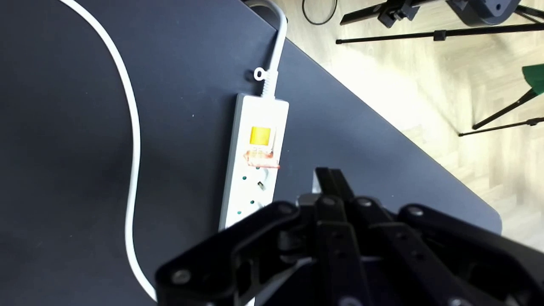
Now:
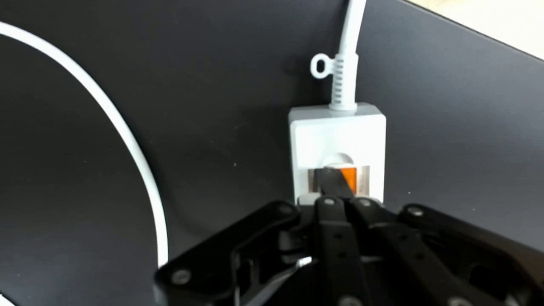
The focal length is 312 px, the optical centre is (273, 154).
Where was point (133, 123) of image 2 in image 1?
[134, 82]
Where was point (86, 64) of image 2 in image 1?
[112, 37]
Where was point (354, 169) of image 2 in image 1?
[269, 129]
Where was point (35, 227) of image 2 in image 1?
[26, 145]
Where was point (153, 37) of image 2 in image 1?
[163, 33]
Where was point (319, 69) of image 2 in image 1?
[258, 76]
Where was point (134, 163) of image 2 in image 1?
[127, 108]
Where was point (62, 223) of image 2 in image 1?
[52, 145]
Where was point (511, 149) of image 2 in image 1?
[340, 137]
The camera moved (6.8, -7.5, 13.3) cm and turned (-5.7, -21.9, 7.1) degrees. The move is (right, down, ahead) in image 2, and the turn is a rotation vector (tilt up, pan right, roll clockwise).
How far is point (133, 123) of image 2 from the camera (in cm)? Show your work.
Same point in image 1: (134, 82)
Lens distortion: small
Corrected for the turn = (134, 82) rotated by (5.7, 21.9, -7.1) degrees = (251, 66)
Shift in x = 251 - 133 = 118 px
Pixels from centre = 251 - 273 = -22 px
Depth = (focal length · move right - pixels from centre · move ahead) / shift = (312 · 6.8 - (-22) · 13.3) / 118 = (2121.6 - (-292.6)) / 118 = 2414.2 / 118 = 20.5 cm
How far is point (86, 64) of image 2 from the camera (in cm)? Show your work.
Same point in image 1: (112, 37)
Lens distortion: small
Corrected for the turn = (112, 37) rotated by (5.7, 21.9, -7.1) degrees = (227, 29)
Shift in x = 227 - 86 = 141 px
Pixels from centre = 227 - 273 = -46 px
Depth = (focal length · move right - pixels from centre · move ahead) / shift = (312 · 6.8 - (-46) · 13.3) / 141 = (2121.6 - (-611.8)) / 141 = 2733.4 / 141 = 19.4 cm
